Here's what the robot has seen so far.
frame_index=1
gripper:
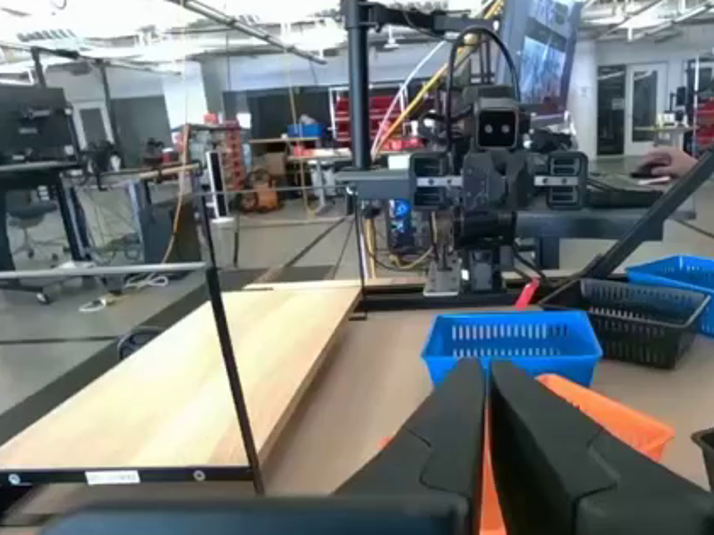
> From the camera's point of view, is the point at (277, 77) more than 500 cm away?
no
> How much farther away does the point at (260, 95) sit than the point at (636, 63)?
62 cm
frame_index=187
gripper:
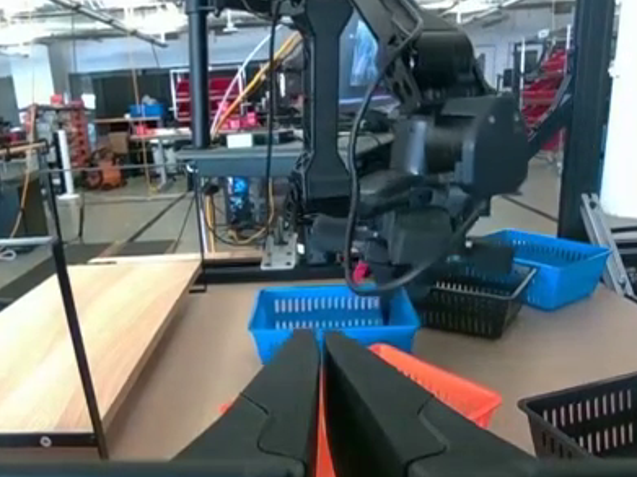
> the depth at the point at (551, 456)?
34 cm
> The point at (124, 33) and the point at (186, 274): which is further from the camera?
the point at (124, 33)
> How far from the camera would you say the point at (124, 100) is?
384 cm
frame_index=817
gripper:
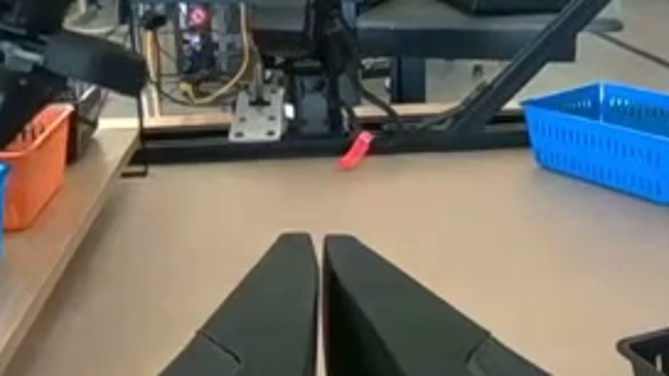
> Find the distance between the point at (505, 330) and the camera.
49 cm
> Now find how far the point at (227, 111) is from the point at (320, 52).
12 cm
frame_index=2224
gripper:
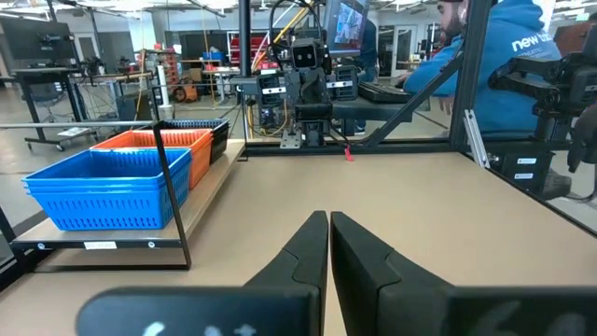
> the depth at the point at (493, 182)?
59 cm
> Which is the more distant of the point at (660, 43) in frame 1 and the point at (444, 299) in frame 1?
the point at (660, 43) in frame 1
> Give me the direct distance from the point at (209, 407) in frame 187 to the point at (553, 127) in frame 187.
59 cm
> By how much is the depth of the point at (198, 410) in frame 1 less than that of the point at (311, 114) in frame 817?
31 cm
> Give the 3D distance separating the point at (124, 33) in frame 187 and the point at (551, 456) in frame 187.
406 cm
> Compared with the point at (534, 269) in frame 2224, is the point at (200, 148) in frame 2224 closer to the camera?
no
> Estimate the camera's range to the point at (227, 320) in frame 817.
8 cm
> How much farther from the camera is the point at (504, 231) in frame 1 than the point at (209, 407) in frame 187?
23 cm
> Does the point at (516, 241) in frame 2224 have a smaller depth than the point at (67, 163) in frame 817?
yes
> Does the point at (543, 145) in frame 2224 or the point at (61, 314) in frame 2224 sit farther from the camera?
the point at (543, 145) in frame 2224
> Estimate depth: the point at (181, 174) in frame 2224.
41 cm
